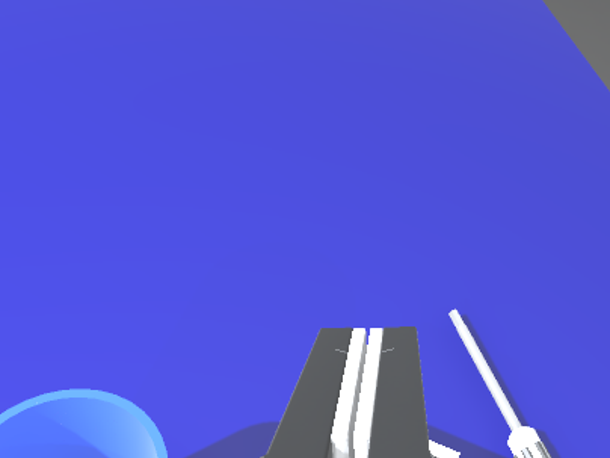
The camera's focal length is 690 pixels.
Which is farther away in this picture, the spot at pixel column 0, row 389 or the spot at pixel column 402, row 194? Tell me briefly.
=> I'd go with the spot at pixel column 402, row 194.
Which is farther away in this picture, the spot at pixel column 284, row 451 or the screwdriver at column 520, row 437? Tell me briefly.
=> I'd go with the screwdriver at column 520, row 437.
Which is farther away in this picture, the spot at pixel column 228, row 76 or the spot at pixel column 301, row 198? Tell me briefly.
=> I'd go with the spot at pixel column 228, row 76.
What distance separates the spot at pixel column 515, row 100 from the camera? Tell me briefly.
=> 48.5 centimetres.
